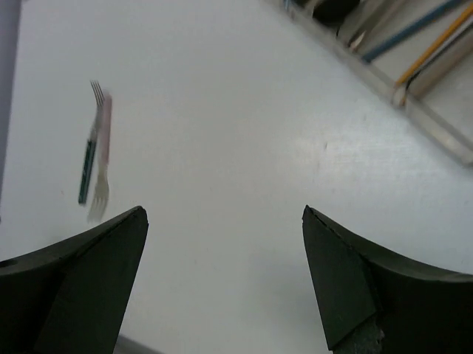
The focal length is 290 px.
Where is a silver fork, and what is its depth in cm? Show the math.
Location: (100, 195)
Opposite edges: (96, 220), (111, 99)
Apparent size = sqrt((111 - 96)**2 + (220 - 99)**2) = 122 px
True size ~ 21.1 cm
Distance from the camera = focal length * true size / apparent size = 290 * 21.1 / 122 = 50.2 cm
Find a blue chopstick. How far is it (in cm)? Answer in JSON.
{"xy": [419, 25], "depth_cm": 27.3}
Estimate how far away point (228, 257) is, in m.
0.36
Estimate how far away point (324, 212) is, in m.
0.30
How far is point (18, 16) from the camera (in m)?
0.72
